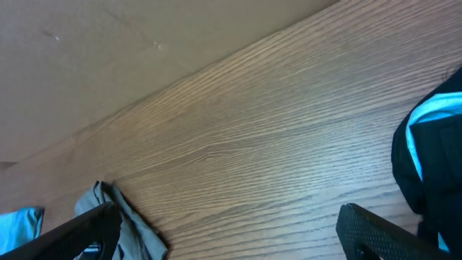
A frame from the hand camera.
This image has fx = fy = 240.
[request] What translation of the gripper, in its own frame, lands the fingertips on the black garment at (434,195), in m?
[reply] It's 0.190 m right, 0.074 m down and 0.100 m forward in the gripper's frame.
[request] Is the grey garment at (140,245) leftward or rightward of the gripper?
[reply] Easy: left.
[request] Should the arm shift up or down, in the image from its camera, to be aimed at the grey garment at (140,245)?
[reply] Down.
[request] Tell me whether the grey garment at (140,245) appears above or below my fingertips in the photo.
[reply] The grey garment at (140,245) appears below the fingertips in the photo.
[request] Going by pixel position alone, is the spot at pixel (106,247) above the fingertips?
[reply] No.
